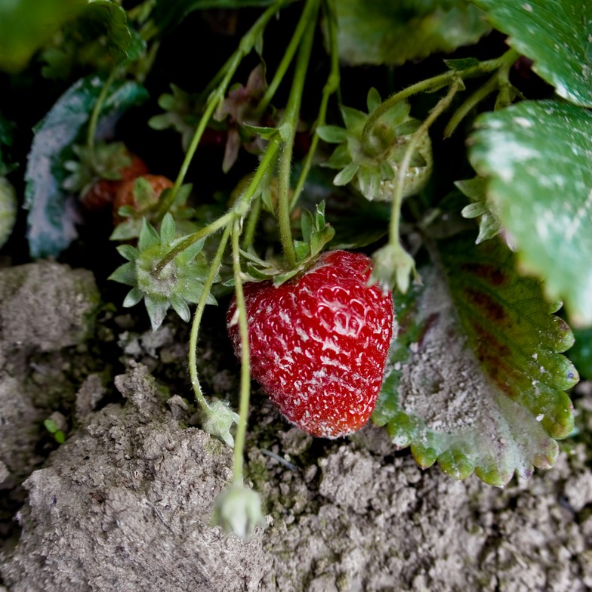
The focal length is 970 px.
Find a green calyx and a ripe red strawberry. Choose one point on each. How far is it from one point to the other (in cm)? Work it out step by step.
Green calyx: at (168, 277), depth ~ 19.2 cm
Ripe red strawberry: at (320, 343), depth ~ 18.8 cm
Offset across the image ~ 3.3 cm
Depth offset = 19.2 - 18.8 = 0.4 cm
Total distance = sqrt(offset across the image**2 + depth offset**2) = sqrt(3.3**2 + 0.4**2) = 3.3 cm
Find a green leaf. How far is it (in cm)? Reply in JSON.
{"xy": [477, 367], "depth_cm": 21.5}
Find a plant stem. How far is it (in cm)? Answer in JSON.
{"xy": [243, 359], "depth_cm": 16.5}
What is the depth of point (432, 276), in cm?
23.6
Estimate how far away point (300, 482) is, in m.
0.21
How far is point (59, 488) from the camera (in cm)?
18.8
